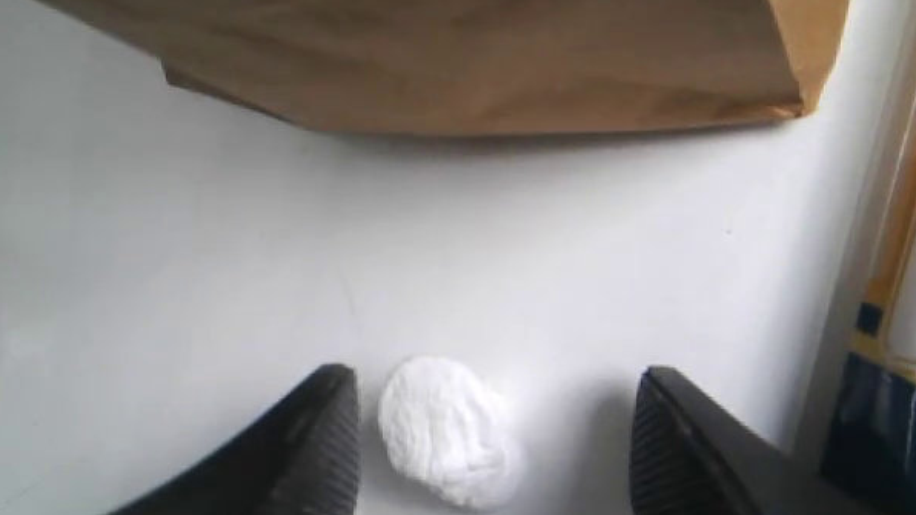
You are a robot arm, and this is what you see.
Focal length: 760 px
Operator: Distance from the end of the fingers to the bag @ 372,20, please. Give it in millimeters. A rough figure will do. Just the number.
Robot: 70
